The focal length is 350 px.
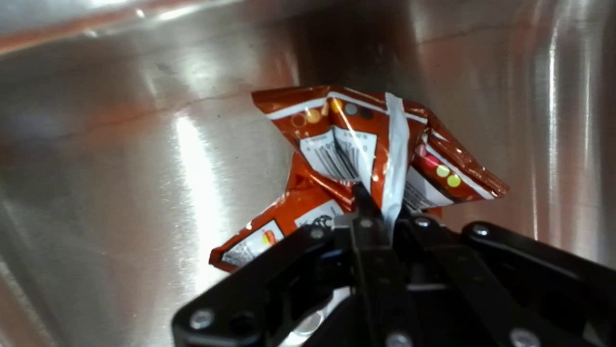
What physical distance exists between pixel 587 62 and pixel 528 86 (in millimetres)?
25

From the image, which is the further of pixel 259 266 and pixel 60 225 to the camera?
pixel 60 225

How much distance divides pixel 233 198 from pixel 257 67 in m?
0.08

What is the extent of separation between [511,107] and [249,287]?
0.16 m

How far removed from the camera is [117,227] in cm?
23.0

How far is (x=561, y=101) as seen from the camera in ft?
0.55

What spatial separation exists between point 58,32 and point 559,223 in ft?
0.94

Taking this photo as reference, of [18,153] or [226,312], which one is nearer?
[226,312]

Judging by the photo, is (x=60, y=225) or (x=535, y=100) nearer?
(x=535, y=100)

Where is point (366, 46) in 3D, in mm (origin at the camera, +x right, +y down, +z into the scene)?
(28, -63, 179)

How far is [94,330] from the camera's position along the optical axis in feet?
0.85

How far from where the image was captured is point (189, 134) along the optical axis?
20.6 centimetres

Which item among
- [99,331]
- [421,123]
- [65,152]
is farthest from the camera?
[99,331]

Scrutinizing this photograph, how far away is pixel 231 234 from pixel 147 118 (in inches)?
3.47

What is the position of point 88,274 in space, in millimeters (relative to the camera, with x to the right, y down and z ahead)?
(-155, 73, 244)

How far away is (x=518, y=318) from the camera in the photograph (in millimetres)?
74

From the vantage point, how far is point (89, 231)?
0.23m

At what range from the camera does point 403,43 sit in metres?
0.18

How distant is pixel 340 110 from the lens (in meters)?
0.14

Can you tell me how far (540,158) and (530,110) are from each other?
27mm

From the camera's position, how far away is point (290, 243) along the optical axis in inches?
4.42

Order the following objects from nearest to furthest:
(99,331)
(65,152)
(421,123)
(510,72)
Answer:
(421,123) < (510,72) < (65,152) < (99,331)

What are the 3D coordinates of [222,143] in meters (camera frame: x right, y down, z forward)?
(-0.052, -0.015, 0.207)
